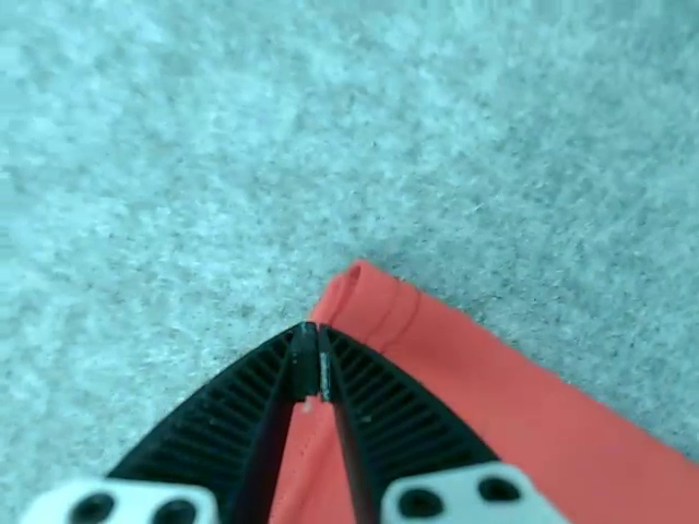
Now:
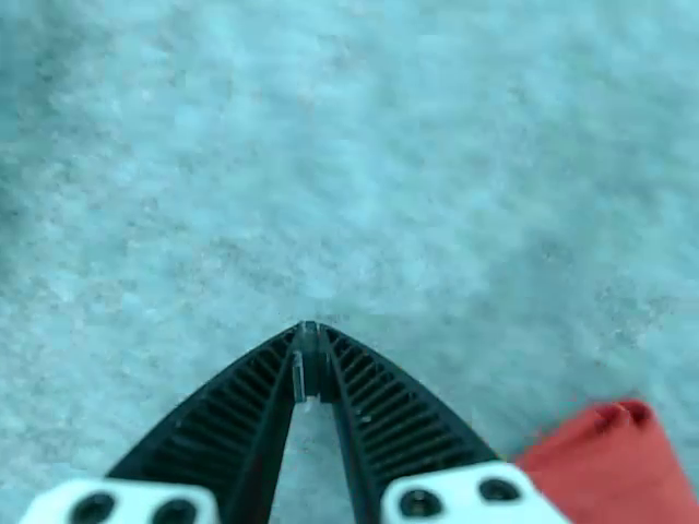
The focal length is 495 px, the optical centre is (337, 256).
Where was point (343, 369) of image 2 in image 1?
on the gripper
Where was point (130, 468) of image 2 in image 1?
on the gripper
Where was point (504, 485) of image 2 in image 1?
on the gripper
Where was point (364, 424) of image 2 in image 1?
on the gripper
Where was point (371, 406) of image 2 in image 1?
on the gripper
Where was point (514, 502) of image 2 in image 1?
on the gripper
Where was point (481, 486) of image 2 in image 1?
on the gripper
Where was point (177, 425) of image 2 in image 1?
on the gripper
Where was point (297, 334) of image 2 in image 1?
on the gripper
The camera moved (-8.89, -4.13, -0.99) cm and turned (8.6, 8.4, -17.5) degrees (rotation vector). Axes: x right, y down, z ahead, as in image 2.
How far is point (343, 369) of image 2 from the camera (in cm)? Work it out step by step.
In image 1: it moves with the camera, so can't triangulate
Depth by eye ≈ 11.0 cm
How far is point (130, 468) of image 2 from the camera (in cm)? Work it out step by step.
In image 1: it moves with the camera, so can't triangulate
Depth by eye ≈ 8.1 cm
